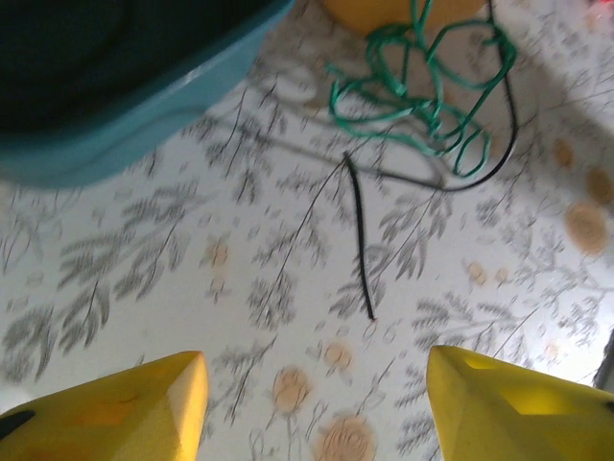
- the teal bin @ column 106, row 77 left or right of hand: left
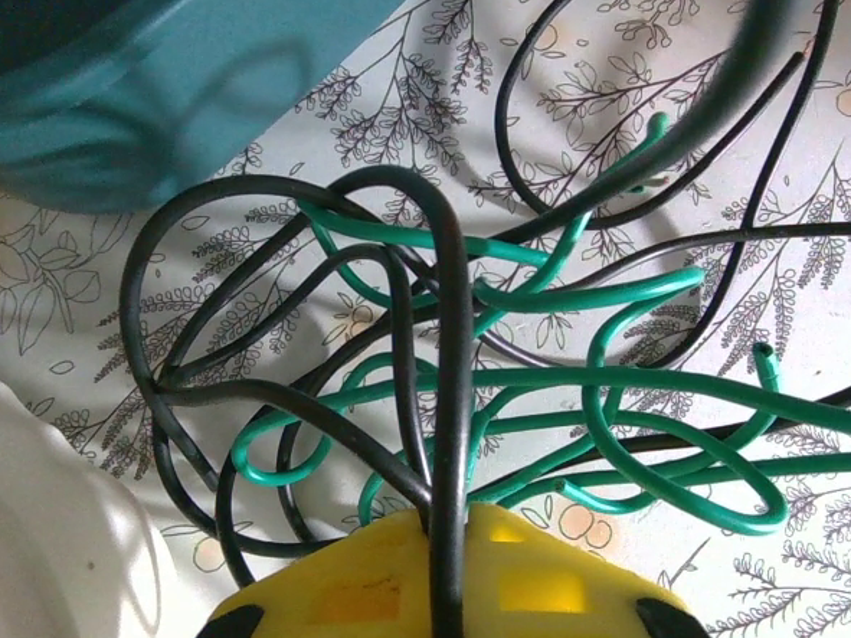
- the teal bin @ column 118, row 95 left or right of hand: left
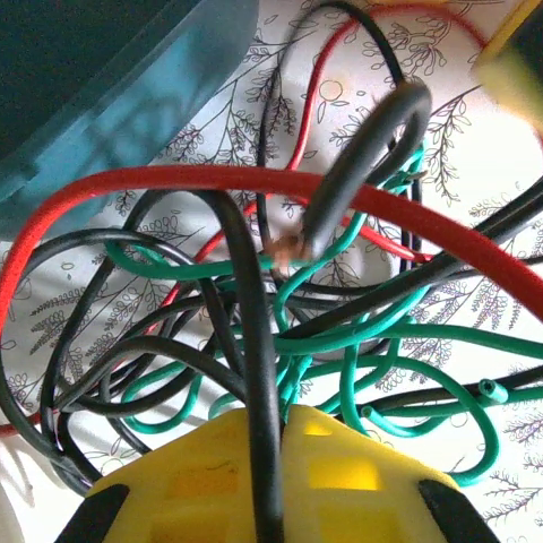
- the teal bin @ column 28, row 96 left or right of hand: left
